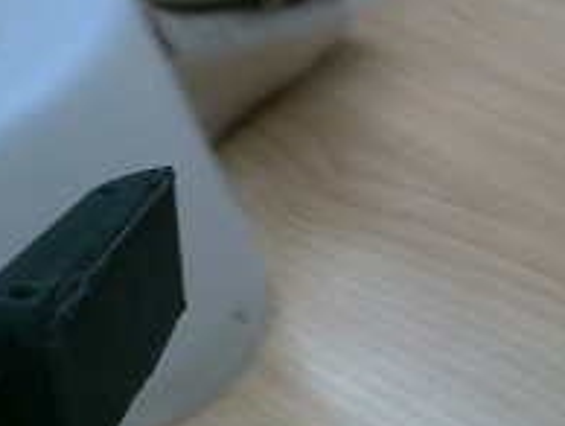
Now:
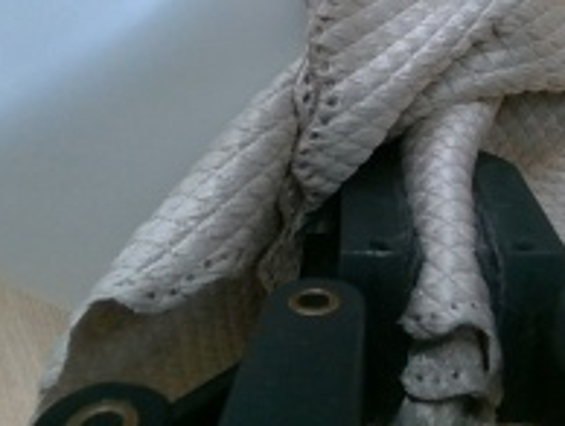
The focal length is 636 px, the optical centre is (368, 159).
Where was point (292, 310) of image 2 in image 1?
on the gripper
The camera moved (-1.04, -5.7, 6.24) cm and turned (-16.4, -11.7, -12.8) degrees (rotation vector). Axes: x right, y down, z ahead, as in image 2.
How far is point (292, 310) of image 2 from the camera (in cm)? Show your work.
In image 1: it moves with the camera, so can't triangulate
Depth by eye ≈ 6.8 cm
